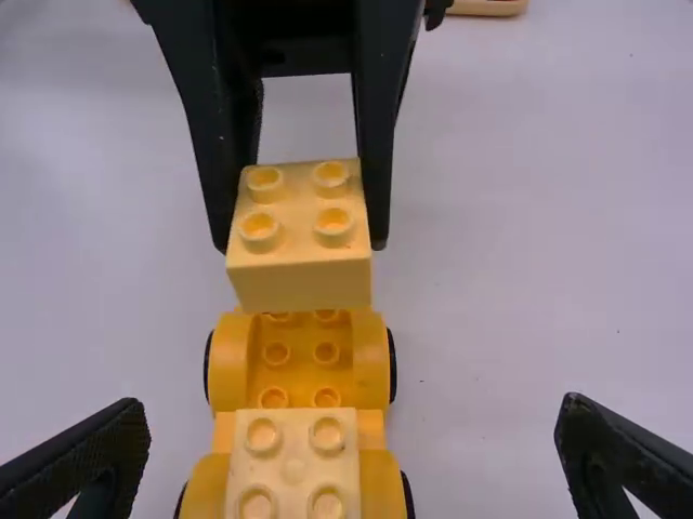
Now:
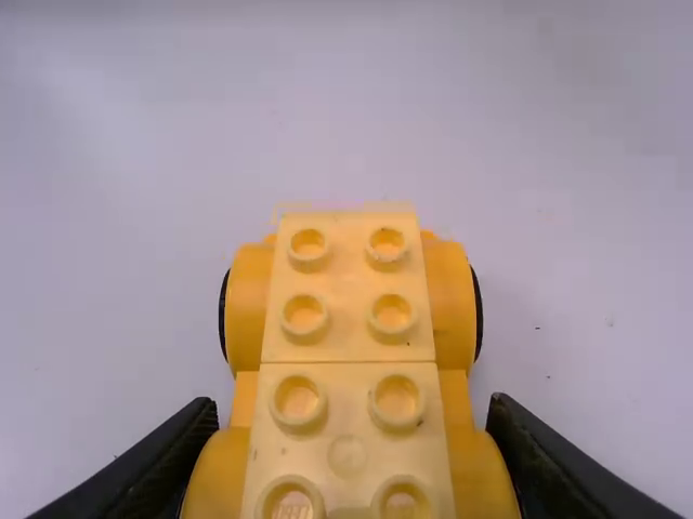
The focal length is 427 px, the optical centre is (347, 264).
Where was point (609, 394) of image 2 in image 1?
[468, 426]
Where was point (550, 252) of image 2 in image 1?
[441, 314]
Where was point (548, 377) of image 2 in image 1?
[426, 414]
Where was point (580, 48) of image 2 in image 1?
[489, 137]
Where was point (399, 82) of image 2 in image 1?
hidden
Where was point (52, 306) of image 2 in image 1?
[36, 352]
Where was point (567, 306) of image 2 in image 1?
[448, 358]
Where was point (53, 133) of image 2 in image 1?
[38, 195]
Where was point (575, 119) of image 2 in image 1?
[476, 201]
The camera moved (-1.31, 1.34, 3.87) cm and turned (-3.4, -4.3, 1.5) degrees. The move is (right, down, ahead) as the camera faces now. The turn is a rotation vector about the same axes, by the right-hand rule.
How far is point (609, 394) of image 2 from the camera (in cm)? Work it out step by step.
Match in image 1: (468, 426)
Lens distortion: small
With the camera's turn undone = (468, 426) rotated by (3.4, 4.3, -1.5) degrees = (504, 398)
Shift in x = 504 - 609 = -105 px
Pixels from centre = 504 - 347 = 157 px
Depth = (focal length * move right - pixels from centre * move ahead) / shift = (427 * (-1.31) - 157 * 3.87) / (-105) = (-559.37 - 607.59) / (-105) = -1166.96 / (-105) = 11.1 cm
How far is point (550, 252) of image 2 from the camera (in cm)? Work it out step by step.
Match in image 1: (441, 314)
Lens distortion: small
With the camera's turn undone = (441, 314) rotated by (3.4, 4.3, -1.5) degrees = (476, 286)
Shift in x = 476 - 550 = -74 px
Pixels from centre = 476 - 347 = 129 px
Depth = (focal length * move right - pixels from centre * move ahead) / shift = (427 * (-1.31) - 129 * 3.87) / (-74) = (-559.37 - 499.23) / (-74) = -1058.6 / (-74) = 14.3 cm
